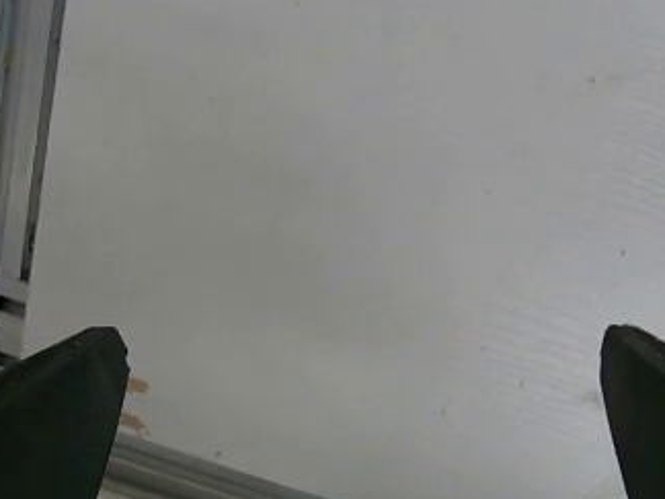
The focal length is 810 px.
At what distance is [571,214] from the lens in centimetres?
30.1

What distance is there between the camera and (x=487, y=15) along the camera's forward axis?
0.935 ft

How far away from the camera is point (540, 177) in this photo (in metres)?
0.299

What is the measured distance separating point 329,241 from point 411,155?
0.160 feet

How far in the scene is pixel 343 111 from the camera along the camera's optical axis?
0.307 metres

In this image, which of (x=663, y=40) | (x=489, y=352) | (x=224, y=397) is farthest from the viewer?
(x=224, y=397)

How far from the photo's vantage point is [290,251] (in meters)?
0.329

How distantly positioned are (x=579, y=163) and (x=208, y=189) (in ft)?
0.479

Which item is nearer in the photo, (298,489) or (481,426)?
(481,426)

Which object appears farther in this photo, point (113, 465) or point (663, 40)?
point (113, 465)

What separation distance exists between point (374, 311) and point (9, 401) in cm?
22.9

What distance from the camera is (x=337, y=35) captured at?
0.977ft

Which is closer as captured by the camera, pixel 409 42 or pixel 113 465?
pixel 409 42

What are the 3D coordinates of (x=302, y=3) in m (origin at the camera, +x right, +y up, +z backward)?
(-0.011, 0.091, -0.297)

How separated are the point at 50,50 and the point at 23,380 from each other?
0.247 metres

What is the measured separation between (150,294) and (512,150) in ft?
0.535

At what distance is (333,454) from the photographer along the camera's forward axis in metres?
0.356

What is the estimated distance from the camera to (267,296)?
338 mm

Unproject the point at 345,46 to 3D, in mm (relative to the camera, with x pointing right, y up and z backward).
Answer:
(5, 75, -299)

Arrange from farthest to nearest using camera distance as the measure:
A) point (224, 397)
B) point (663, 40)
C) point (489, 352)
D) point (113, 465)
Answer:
point (113, 465) → point (224, 397) → point (489, 352) → point (663, 40)

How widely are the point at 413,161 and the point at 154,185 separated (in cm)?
10.6

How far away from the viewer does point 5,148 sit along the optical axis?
14.74 inches

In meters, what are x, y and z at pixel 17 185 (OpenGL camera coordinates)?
(-0.139, 0.028, -0.365)
